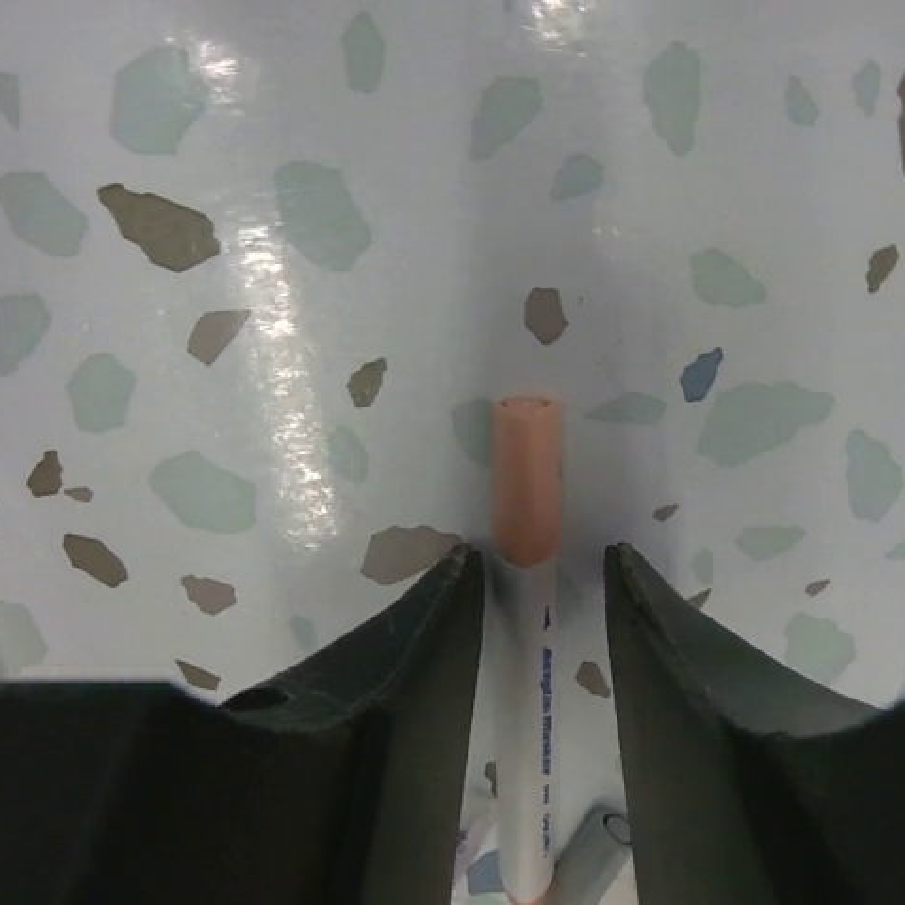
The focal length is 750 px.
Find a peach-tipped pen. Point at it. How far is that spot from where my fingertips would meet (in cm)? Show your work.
Where the fingertips would meet: at (539, 553), depth ≈ 14.9 cm
Peach-tipped pen: at (525, 419), depth ≈ 13.6 cm
Ahead = object depth − fingertip depth = 13.6 − 14.9 = -1.3 cm
Right of the fingertips ≈ -0.3 cm
Down from the fingertips ≈ -2.6 cm
Total distance = √(ahead² + right² + down²) = √((-1.3)² + (-0.3)² + (-2.6)²) = 2.9 cm
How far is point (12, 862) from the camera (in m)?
0.030
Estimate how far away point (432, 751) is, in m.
0.081
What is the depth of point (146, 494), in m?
0.144
